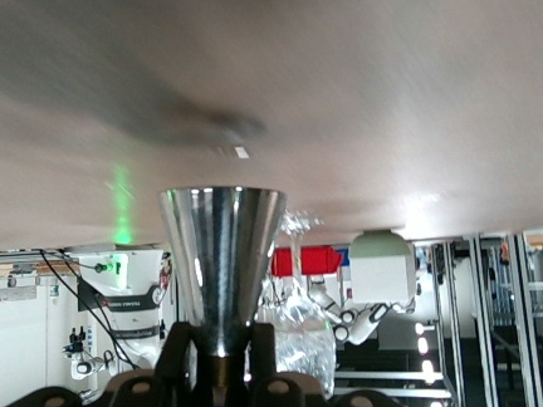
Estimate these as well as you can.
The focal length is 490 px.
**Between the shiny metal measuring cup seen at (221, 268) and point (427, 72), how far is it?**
about 7.2 centimeters

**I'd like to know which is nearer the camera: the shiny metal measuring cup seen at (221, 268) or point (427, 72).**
point (427, 72)

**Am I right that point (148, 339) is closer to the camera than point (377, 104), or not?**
no

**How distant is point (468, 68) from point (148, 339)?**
about 111.2 centimeters

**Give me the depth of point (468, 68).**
about 11.0 centimeters

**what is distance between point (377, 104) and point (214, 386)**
about 9.0 centimeters

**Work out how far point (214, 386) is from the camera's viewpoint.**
about 13.6 centimeters

